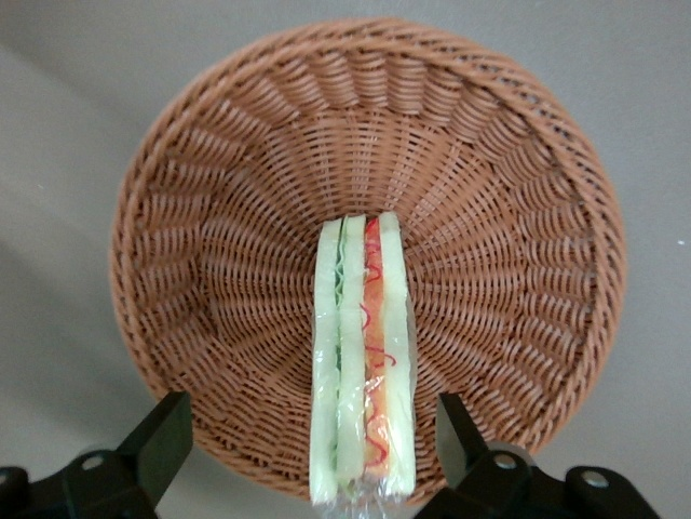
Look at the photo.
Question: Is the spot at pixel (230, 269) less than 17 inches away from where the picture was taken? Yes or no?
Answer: yes

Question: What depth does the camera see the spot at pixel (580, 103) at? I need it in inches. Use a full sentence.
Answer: The spot at pixel (580, 103) is at a depth of 9.9 inches.

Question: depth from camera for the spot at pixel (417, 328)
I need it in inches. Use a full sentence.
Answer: The spot at pixel (417, 328) lies at roughly 11.3 inches from the camera.

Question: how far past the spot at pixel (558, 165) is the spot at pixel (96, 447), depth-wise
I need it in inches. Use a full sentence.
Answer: From the camera, the spot at pixel (96, 447) is more distant than the spot at pixel (558, 165) by 5.2 inches.

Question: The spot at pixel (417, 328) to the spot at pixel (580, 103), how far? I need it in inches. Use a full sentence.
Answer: Measured in 3D, the distance from the spot at pixel (417, 328) to the spot at pixel (580, 103) is 6.8 inches.

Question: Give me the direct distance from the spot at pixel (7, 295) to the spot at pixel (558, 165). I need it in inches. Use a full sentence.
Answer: A string stretched from the spot at pixel (7, 295) to the spot at pixel (558, 165) would measure 15.3 inches.

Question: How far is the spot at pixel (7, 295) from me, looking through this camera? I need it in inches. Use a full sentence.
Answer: The range from the camera to the spot at pixel (7, 295) is 12.4 inches.

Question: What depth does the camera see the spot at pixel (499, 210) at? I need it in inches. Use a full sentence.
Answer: From where the picture was taken, the spot at pixel (499, 210) is about 10.3 inches away.

